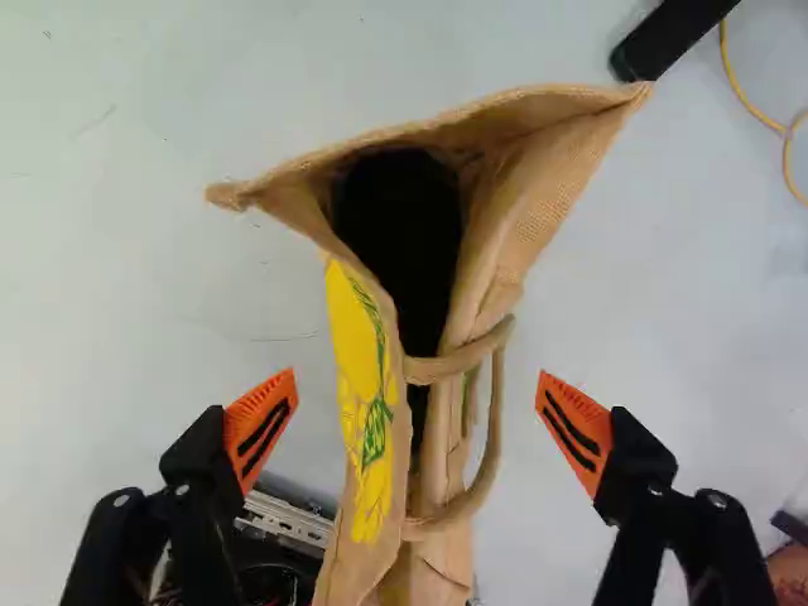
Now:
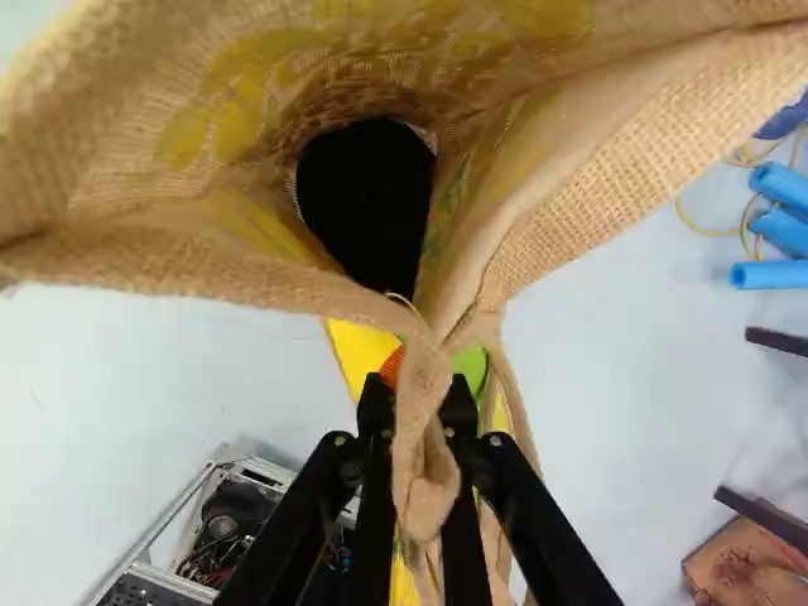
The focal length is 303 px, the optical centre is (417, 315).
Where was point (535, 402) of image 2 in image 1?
hidden
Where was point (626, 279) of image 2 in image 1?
[714, 267]
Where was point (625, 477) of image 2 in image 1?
hidden
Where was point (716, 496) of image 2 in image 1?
[773, 521]
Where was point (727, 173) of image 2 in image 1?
out of view
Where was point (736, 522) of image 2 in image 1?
[790, 547]
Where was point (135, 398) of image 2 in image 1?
[86, 409]
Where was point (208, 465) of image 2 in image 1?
hidden
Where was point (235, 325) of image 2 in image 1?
[194, 323]
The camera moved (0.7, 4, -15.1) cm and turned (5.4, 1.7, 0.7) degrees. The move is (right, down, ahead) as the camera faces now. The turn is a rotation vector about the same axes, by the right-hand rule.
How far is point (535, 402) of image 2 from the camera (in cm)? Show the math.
In image 1: hidden, so can't triangulate
Estimated depth ≈ 67.0 cm
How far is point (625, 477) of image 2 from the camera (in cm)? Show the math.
In image 1: hidden, so can't triangulate
Estimated depth ≈ 72.7 cm
